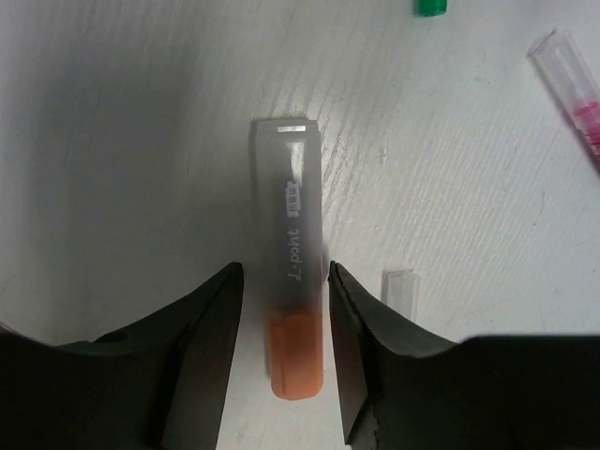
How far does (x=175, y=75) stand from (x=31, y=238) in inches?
3.08

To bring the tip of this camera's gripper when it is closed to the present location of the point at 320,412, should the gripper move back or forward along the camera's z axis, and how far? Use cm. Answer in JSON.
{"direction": "forward", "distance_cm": 3.2}

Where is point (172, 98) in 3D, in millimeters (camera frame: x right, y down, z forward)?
(-44, -45, 125)

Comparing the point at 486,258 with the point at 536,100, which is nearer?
the point at 536,100

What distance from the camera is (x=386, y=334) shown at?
0.079 m

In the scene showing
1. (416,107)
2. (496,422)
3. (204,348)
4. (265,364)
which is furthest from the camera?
(265,364)

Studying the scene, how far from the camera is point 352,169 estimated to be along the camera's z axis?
0.477 ft

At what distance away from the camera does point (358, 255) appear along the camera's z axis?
0.518 feet

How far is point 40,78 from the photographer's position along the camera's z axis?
11.6 centimetres

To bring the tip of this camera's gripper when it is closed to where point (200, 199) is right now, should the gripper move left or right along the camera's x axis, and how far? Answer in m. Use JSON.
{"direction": "left", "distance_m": 0.031}

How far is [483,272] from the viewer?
0.173 meters

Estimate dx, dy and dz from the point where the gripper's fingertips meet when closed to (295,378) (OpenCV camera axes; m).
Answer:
(0.004, 0.046, 0.006)

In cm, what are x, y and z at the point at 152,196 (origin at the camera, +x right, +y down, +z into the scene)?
(-5.4, -1.3, 13.4)

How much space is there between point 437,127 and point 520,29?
4.8cm

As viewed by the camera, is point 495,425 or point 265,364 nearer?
point 495,425

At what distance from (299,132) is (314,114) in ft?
0.035

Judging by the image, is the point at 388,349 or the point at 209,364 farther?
the point at 209,364

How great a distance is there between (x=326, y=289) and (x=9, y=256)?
0.121 metres

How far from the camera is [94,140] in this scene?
0.125 m

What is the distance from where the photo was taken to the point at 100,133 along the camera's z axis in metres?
0.124

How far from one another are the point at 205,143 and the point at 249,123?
0.057 feet

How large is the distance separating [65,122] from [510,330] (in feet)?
0.714

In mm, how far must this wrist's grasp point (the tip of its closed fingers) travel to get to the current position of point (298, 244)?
15

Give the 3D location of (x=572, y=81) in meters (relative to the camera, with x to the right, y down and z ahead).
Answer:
(0.112, -0.062, 0.150)

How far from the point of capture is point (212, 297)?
10.4cm

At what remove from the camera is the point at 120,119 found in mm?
124

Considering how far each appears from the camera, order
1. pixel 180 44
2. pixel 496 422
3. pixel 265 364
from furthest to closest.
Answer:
pixel 265 364 > pixel 180 44 > pixel 496 422
